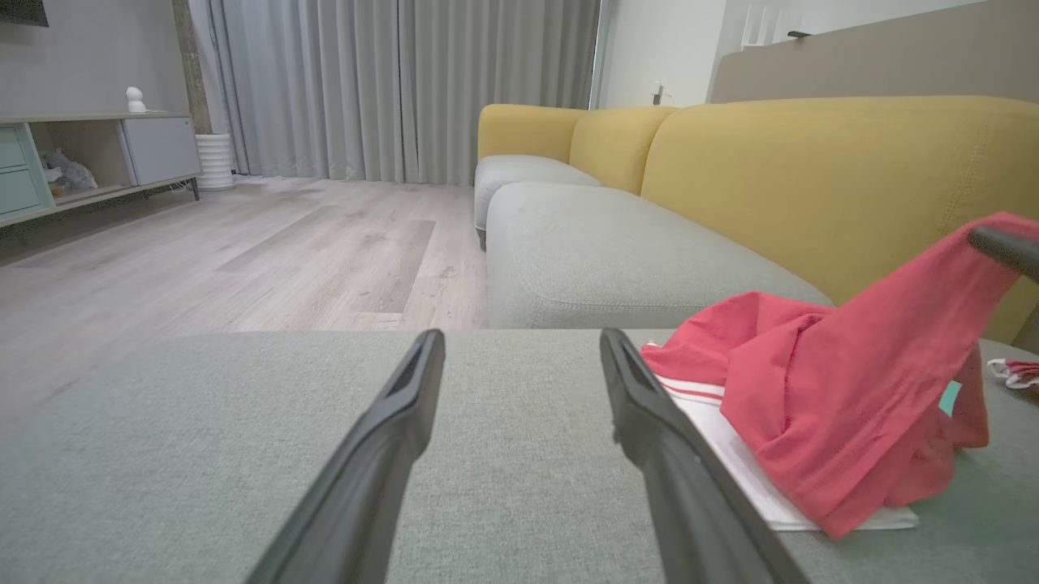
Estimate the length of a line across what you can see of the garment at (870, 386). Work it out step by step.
Actual size ~ 11.5 cm
Endpoints: (845, 304), (908, 504)
Size in pixels = sqrt((908 - 845)**2 + (504 - 304)**2) = 210 px
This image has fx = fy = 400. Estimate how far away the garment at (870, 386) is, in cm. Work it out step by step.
Depth = focal length * actual size / size in pixels = 400 * 11.5 / 210 = 21.9 cm
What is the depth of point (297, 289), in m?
1.310
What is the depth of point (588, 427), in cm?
26.3
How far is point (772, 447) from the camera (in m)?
0.216
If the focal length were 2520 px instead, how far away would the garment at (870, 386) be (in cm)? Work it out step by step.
Depth = focal length * actual size / size in pixels = 2520 * 11.5 / 210 = 138.0 cm
